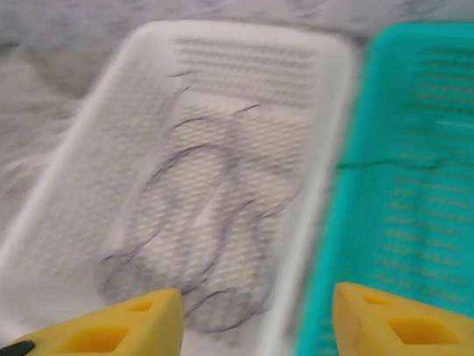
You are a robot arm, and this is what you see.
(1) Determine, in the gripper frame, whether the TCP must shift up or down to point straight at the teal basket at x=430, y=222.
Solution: Move down.
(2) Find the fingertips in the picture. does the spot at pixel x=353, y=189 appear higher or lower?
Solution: The spot at pixel x=353, y=189 is higher in the picture.
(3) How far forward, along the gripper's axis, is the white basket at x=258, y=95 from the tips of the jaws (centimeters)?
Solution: The white basket at x=258, y=95 is 35.1cm ahead.
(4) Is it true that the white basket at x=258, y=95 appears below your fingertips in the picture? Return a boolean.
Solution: False.
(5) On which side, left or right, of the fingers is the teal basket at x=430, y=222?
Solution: Right!
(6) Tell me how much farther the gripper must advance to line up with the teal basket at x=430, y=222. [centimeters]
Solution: Roughly 21.5cm.
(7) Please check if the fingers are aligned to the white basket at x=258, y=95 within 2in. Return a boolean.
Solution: true
